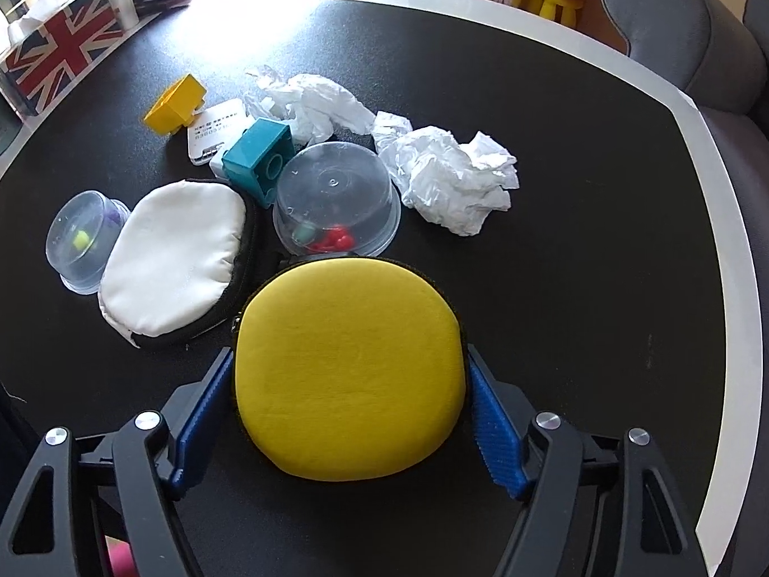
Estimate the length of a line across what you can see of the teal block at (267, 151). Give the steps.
Actual size ≈ 3.7 cm
Endpoints: (241, 188), (288, 123)
Size in the image = √((288 − 241)² + (188 − 123)²) = 80 px
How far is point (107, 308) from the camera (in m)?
0.132
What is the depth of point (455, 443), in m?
0.118
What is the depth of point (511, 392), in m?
0.083
